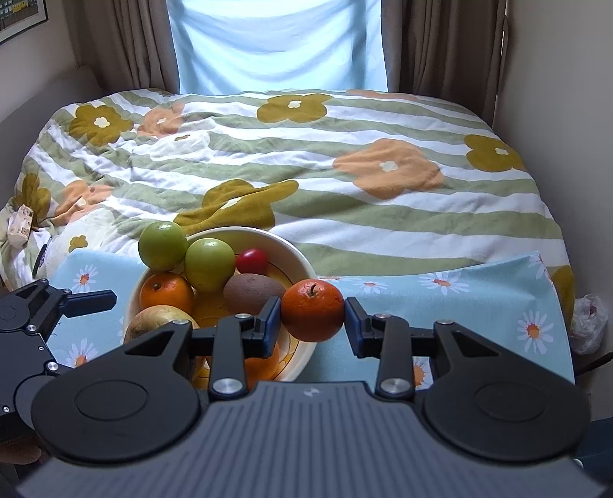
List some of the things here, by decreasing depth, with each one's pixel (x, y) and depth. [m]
- brown curtain: [450, 50]; 0.973 m
- striped floral blanket: [361, 182]; 0.681 m
- round fruit bowl: [287, 265]; 0.291 m
- red tomato: [251, 261]; 0.285 m
- green apple: [209, 263]; 0.266 m
- green apple: [163, 245]; 0.256 m
- brown kiwi: [245, 293]; 0.252 m

